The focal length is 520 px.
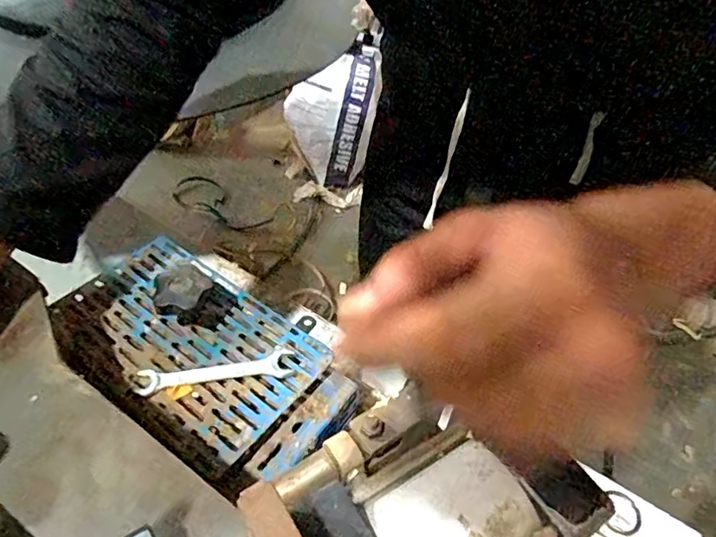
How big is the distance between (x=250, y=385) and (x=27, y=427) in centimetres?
14.5

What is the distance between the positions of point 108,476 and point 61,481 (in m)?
0.024

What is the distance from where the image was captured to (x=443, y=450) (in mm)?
240

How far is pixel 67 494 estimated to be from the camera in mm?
277

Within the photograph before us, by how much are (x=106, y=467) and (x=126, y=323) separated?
16.8 centimetres

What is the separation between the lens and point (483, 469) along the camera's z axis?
0.757 feet

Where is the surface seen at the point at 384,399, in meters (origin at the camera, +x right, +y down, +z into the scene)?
(0.029, 0.140, 0.554)

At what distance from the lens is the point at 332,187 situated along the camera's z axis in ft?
6.060

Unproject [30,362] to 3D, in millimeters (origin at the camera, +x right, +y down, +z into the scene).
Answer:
(-208, 60, 330)

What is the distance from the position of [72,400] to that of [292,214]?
146.2cm

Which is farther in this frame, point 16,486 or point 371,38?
point 371,38

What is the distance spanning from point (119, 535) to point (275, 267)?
1367 mm

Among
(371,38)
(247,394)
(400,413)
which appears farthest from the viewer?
(371,38)

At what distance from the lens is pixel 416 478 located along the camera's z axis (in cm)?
23.0

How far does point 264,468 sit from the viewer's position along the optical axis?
14.58 inches

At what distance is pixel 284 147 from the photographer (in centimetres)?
196.0

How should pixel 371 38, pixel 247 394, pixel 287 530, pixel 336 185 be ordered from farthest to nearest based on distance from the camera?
pixel 336 185 → pixel 371 38 → pixel 247 394 → pixel 287 530

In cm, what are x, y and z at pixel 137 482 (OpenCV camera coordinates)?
(-12.1, 11.7, 28.3)

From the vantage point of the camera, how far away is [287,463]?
0.373 metres

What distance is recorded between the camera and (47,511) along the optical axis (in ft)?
0.886

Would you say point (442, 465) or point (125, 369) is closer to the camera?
point (442, 465)

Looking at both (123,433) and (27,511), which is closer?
(27,511)

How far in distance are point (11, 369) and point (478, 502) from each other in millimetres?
292
